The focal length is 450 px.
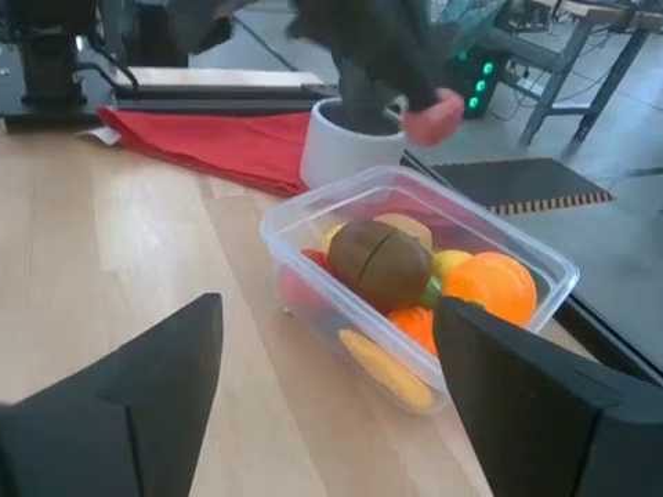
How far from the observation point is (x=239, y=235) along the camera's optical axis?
38.3cm

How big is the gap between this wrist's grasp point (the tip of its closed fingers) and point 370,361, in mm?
174

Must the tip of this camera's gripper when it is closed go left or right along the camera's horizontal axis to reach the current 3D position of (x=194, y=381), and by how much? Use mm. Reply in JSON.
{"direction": "left", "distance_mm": 25}

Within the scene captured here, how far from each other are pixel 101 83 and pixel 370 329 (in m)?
0.449

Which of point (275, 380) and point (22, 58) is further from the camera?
point (22, 58)

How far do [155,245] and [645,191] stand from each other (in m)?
3.247

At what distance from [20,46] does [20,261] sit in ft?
0.842

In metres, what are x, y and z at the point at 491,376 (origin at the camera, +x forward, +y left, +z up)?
(0.086, -0.029, -0.023)

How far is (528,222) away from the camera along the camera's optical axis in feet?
7.423

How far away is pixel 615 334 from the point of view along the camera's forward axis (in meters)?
0.359

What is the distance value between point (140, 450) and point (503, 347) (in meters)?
0.061

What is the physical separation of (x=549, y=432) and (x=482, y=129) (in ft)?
10.949

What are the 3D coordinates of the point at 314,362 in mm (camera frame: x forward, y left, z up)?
(299, 12, -76)

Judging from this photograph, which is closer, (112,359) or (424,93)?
(112,359)

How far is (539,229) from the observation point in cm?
224.0

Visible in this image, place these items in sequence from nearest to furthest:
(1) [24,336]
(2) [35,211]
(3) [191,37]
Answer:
(3) [191,37] → (1) [24,336] → (2) [35,211]

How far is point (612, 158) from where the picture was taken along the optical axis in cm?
318.4

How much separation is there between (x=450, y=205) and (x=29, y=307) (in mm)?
320

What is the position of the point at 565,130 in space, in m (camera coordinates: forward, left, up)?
(3.435, -1.698, 0.864)

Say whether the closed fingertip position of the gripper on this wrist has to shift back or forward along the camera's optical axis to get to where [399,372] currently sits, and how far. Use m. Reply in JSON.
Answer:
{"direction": "forward", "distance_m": 0.150}

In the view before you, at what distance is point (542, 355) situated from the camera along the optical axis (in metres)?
0.077

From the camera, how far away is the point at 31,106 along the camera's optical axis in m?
0.431

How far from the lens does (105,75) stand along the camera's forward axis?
502mm

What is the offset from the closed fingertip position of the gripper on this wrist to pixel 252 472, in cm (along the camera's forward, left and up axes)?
(12.4, 4.1, -10.1)

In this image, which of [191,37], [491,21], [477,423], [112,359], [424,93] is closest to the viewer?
[112,359]

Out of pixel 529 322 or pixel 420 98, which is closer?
pixel 420 98

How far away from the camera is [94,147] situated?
0.442 meters
